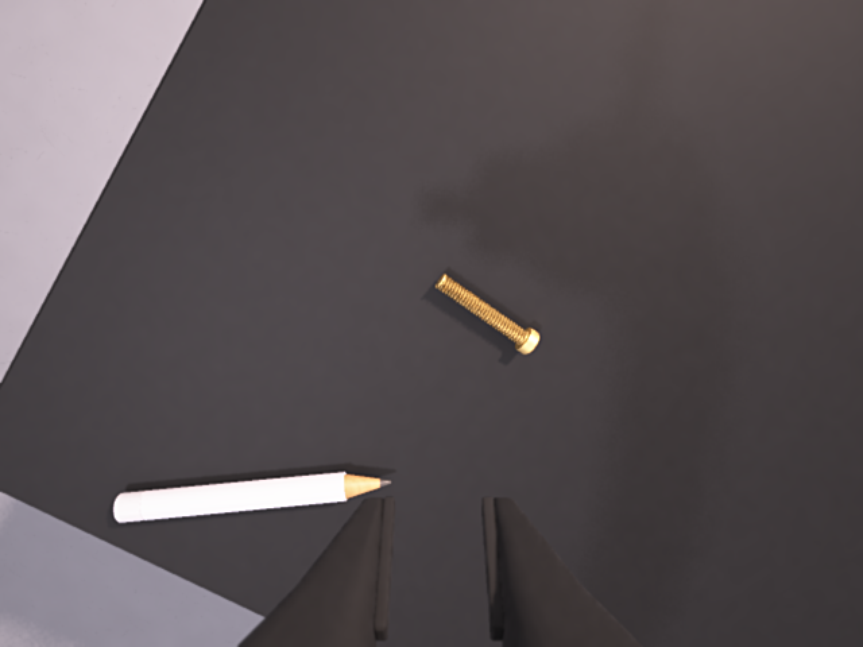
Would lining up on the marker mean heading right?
no
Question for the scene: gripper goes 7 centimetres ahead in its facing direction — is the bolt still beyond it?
yes
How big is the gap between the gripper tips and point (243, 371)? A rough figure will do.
18 centimetres
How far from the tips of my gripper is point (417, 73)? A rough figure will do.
19 centimetres
